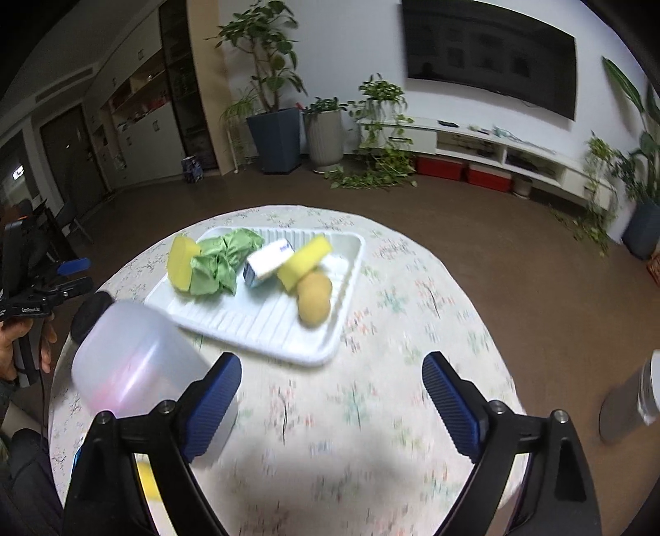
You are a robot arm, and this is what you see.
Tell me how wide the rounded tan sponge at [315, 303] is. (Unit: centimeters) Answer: Approximately 3 cm
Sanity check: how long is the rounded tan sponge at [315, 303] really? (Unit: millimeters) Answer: Approximately 62 mm
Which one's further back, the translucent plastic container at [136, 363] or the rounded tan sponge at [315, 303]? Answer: The rounded tan sponge
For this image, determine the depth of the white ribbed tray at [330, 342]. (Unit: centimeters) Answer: Approximately 22 cm
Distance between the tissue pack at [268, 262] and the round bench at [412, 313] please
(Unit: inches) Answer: Approximately 7 in
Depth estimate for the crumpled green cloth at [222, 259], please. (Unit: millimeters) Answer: Approximately 295 mm
